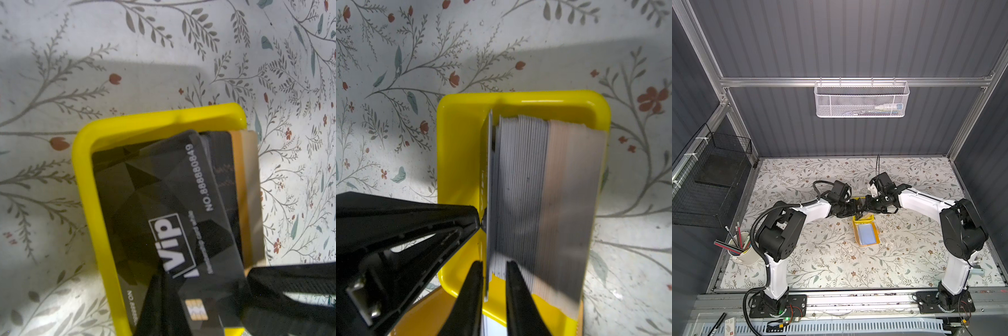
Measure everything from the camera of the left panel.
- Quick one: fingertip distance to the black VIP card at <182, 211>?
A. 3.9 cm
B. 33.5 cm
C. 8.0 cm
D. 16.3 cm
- A. 3.9 cm
